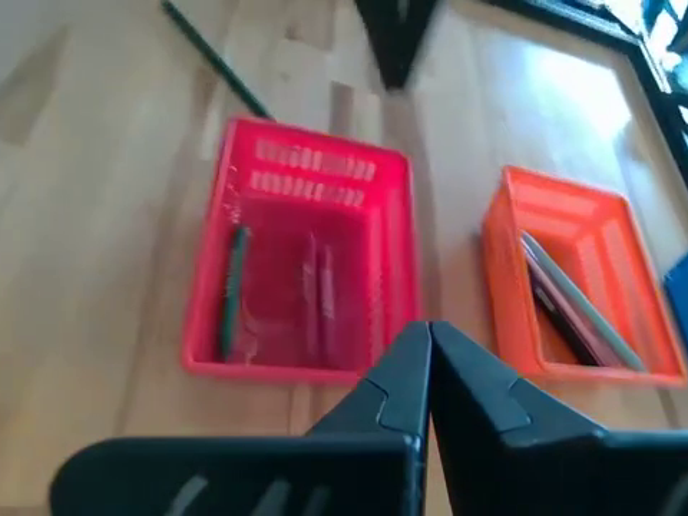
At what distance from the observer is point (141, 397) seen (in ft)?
0.785

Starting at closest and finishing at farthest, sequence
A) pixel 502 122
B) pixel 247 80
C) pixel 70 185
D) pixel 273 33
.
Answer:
pixel 70 185 → pixel 247 80 → pixel 273 33 → pixel 502 122

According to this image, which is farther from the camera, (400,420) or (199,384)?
(199,384)

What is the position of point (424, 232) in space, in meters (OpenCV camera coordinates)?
(0.061, -0.019, 0.343)

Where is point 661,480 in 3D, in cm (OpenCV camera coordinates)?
(2.4, 1.7, 3.3)

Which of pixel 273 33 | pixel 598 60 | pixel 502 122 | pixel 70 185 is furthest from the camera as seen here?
pixel 598 60

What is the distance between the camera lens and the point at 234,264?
28.0cm

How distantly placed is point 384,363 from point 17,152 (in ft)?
0.974

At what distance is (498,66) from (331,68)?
197 mm

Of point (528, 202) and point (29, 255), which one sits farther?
point (528, 202)

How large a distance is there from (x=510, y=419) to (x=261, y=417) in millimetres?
210

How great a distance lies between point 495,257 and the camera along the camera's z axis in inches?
12.74

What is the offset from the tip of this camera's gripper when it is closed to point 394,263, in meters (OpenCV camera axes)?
(0.010, -0.016, 0.168)

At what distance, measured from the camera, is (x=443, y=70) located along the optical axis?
45.0cm

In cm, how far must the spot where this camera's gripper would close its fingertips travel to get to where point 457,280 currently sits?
23.0

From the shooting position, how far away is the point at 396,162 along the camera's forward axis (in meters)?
0.296

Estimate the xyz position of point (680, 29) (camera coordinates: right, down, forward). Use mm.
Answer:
(1842, -1258, 2354)

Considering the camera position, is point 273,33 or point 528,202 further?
point 273,33

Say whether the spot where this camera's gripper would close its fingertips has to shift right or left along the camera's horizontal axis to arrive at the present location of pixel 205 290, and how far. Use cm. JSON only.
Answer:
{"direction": "left", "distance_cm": 8.6}

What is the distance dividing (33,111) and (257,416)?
0.767 feet

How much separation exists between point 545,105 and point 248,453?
20.61 inches

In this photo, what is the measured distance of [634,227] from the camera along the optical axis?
1.069 ft

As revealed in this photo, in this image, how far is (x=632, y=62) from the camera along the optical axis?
0.584 m

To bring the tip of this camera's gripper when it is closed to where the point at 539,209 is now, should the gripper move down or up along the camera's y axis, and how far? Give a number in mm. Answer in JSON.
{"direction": "up", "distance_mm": 56}

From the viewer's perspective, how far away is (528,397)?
2.56 inches

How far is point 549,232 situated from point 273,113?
24.0cm

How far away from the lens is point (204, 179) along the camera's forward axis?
0.313 metres
